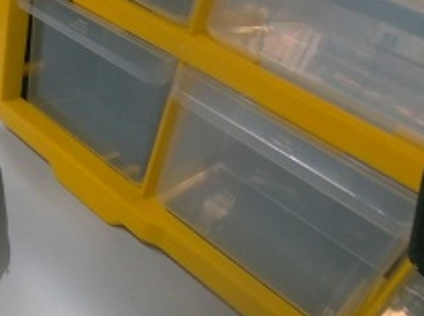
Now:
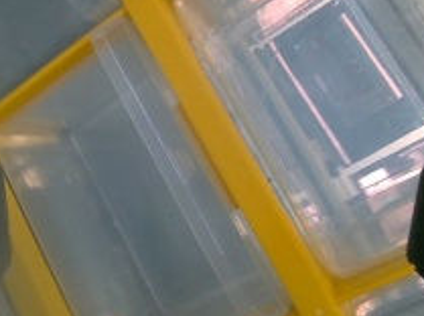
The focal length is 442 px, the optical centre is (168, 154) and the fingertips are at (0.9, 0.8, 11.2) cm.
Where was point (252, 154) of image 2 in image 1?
[332, 105]
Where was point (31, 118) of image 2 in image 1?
[175, 169]
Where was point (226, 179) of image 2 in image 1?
[322, 136]
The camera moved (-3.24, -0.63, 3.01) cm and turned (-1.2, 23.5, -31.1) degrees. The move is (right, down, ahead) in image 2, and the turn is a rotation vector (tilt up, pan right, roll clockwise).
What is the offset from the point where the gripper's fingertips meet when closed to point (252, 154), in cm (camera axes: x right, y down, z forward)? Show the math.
Same point in image 1: (332, 105)
Lens distortion: small
With the camera's turn undone = (332, 105) rotated by (1.2, -23.5, 31.1) degrees = (156, 139)
Disparity in x = 156 - 252 = -96 px
Pixels from centre = 156 - 168 = -12 px
Depth = (focal length * move right - pixels from centre * move ahead) / disparity = (442 * (-3.24) - (-12) * 3.01) / (-96) = (-1432.08 - (-36.12)) / (-96) = -1395.96 / (-96) = 14.5 cm
Right of the camera = (x - centre x) * depth / focal length = (252 - 168) * 14.5 / 442 = 2.8 cm
Down from the camera = (y - centre y) * depth / focal length = (154 - 154) * 14.5 / 442 = 0.0 cm
Offset = (right, down, depth) - fingertips = (2.8, 0.0, 14.5) - (0.9, 0.8, 11.2) = (1.9, -0.8, 3.3) cm
Would the fingertips close on that exact spot? no
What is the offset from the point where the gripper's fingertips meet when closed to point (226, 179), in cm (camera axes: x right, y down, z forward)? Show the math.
Same point in image 1: (322, 136)
Lens distortion: small
With the camera's turn undone = (322, 136) rotated by (1.2, -23.5, 31.1) degrees = (134, 159)
Disparity in x = 134 - 226 = -92 px
Pixels from centre = 134 - 168 = -34 px
Depth = (focal length * move right - pixels from centre * move ahead) / disparity = (442 * (-3.24) - (-34) * 3.01) / (-92) = (-1432.08 - (-102.34)) / (-92) = -1329.74 / (-92) = 14.5 cm
Right of the camera = (x - centre x) * depth / focal length = (226 - 168) * 14.5 / 442 = 1.9 cm
Down from the camera = (y - centre y) * depth / focal length = (179 - 154) * 14.5 / 442 = 0.8 cm
Offset = (right, down, depth) - fingertips = (1.9, 0.8, 14.5) - (0.9, 0.8, 11.2) = (1.0, 0.0, 3.3) cm
Would the fingertips close on that exact spot? no
